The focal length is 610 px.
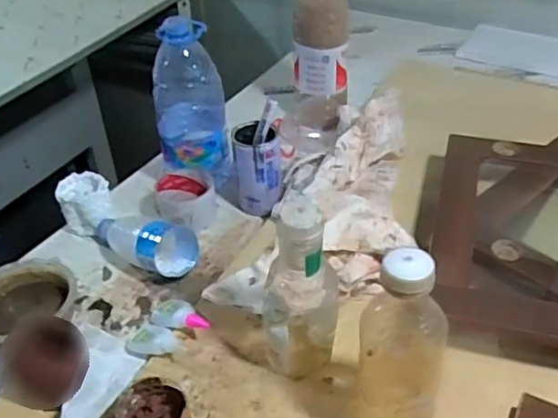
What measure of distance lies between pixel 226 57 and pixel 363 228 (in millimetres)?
1102

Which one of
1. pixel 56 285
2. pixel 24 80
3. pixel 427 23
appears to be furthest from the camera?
pixel 427 23

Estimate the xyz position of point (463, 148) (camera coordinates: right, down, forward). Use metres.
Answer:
(0.252, -0.083, 0.829)

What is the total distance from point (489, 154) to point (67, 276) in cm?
58.0

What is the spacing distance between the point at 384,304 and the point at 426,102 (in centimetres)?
61.8

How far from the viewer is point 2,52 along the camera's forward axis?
130.4cm

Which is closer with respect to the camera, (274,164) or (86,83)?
(274,164)

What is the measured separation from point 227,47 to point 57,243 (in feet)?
3.186

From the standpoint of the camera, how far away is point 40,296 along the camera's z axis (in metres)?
0.749

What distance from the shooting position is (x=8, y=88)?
1183 mm

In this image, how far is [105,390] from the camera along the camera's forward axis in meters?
0.635

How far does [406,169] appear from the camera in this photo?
0.919 m

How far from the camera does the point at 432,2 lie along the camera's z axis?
4.309 ft

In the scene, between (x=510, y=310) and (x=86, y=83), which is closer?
(x=510, y=310)

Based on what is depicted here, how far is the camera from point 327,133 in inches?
39.10

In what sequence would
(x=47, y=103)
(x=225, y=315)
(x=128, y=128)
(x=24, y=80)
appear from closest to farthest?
(x=225, y=315) → (x=24, y=80) → (x=47, y=103) → (x=128, y=128)

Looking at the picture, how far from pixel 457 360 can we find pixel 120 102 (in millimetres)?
1669

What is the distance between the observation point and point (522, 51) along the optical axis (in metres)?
1.252

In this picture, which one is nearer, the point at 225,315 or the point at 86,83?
the point at 225,315

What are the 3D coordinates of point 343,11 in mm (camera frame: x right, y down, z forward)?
(101, -306, 944)

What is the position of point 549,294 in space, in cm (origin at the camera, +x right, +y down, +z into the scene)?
(29.1, 9.2, 64.8)

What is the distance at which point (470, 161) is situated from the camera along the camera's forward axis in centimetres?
79.9

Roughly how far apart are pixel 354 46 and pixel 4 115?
95.5 centimetres
